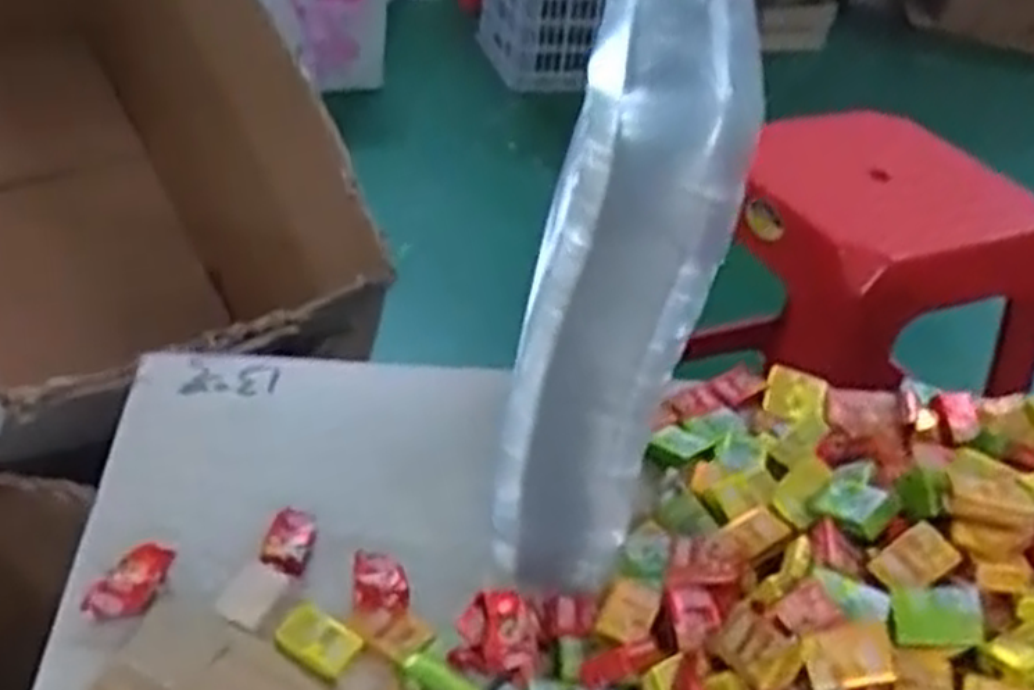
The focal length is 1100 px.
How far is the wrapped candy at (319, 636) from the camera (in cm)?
37.3
